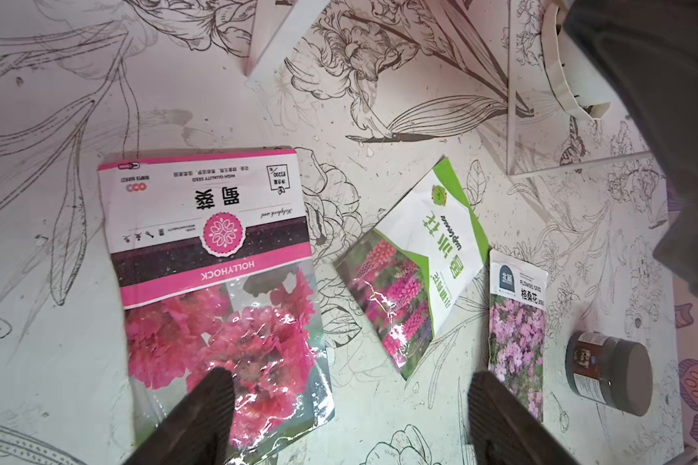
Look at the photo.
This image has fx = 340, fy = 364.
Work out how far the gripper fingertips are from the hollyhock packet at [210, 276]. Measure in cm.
12.9 cm
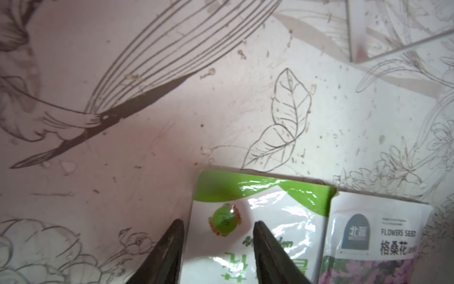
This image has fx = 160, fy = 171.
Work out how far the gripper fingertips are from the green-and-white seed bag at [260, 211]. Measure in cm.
2.8 cm
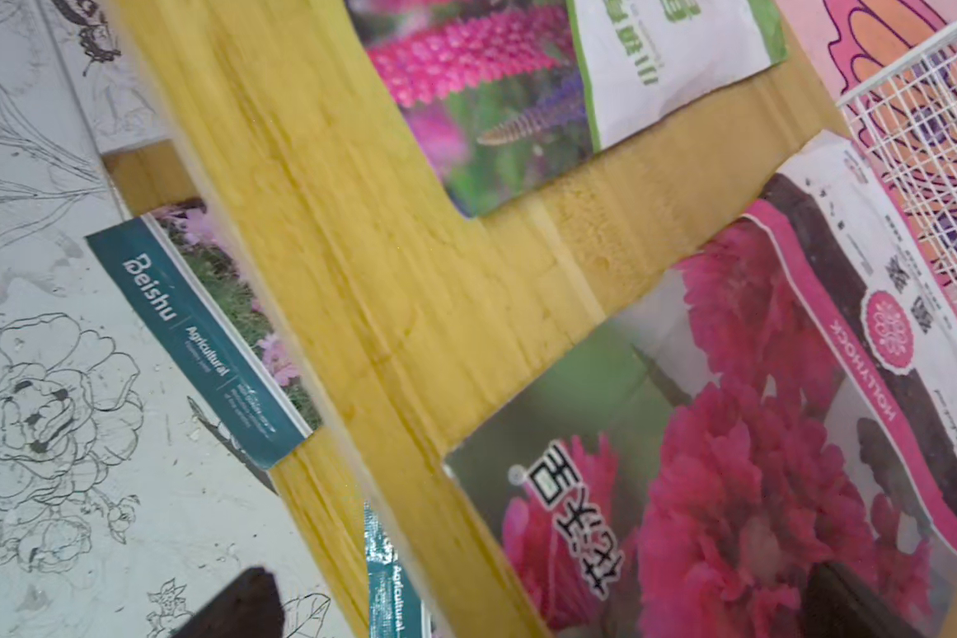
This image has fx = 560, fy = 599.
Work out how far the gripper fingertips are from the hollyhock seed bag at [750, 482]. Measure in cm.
6.0 cm
